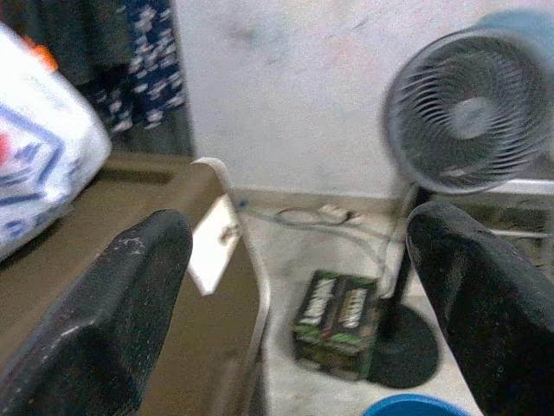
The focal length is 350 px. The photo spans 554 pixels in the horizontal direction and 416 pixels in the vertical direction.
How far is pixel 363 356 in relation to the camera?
84.8cm

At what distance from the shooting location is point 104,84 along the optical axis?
0.869 metres

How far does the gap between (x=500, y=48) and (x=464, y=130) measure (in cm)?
13.1

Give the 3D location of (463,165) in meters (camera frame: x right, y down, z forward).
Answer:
(0.314, -0.069, 0.594)

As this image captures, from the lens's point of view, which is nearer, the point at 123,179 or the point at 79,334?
the point at 79,334

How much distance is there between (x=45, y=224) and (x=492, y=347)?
29.9cm

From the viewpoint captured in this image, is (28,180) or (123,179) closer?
(28,180)

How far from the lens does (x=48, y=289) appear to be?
233 millimetres

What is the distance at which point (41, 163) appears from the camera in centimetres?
26.0

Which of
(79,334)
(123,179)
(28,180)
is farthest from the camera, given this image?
(123,179)

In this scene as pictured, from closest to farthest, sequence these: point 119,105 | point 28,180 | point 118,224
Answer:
point 28,180 → point 118,224 → point 119,105

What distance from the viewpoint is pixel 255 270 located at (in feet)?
1.377

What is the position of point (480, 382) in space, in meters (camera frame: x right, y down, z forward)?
(0.040, 0.035, 0.069)

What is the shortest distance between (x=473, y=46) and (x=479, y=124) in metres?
0.119

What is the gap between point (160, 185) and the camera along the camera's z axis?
0.355m

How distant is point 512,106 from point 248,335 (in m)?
0.536

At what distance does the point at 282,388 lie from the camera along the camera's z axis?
891 millimetres

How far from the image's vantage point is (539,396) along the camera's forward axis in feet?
0.188

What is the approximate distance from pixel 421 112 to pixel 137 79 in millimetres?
679

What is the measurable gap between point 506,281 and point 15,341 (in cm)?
24.0

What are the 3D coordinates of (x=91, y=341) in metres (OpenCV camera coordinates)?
(-0.029, 0.021, 0.055)

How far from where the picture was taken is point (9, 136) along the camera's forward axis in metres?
0.239

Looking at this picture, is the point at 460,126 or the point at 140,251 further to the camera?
the point at 460,126
